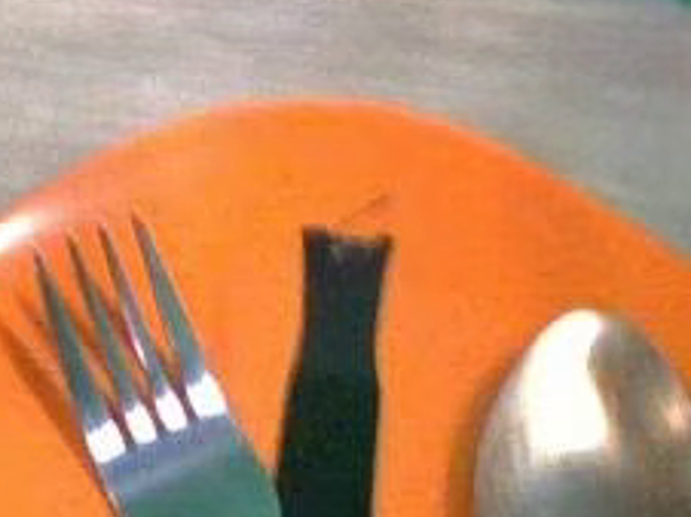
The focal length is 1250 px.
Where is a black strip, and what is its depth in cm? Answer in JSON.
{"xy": [325, 475], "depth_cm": 21.2}
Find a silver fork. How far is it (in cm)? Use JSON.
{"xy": [181, 475], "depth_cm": 20.5}
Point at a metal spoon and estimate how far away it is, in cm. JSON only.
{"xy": [597, 500], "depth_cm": 19.9}
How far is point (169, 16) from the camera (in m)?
0.286
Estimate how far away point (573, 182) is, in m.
0.263
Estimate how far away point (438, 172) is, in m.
0.246
